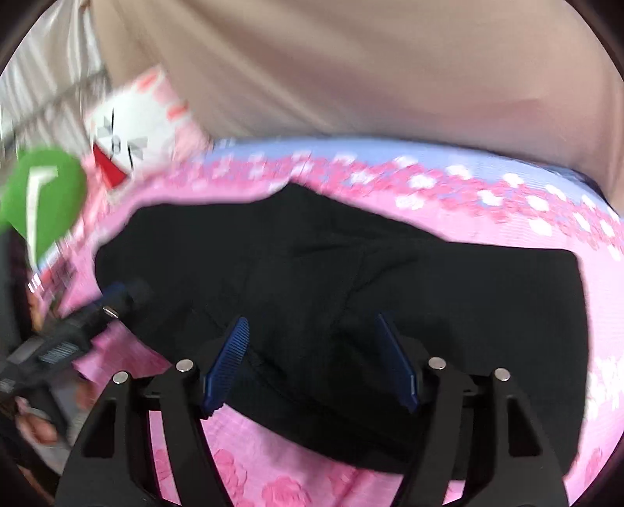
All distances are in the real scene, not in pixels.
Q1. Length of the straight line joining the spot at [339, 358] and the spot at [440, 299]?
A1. 0.084 m

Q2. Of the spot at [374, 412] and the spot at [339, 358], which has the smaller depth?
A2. the spot at [374, 412]

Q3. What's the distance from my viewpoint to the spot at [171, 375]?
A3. 0.065 m

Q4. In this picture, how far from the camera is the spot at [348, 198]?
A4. 0.263 m

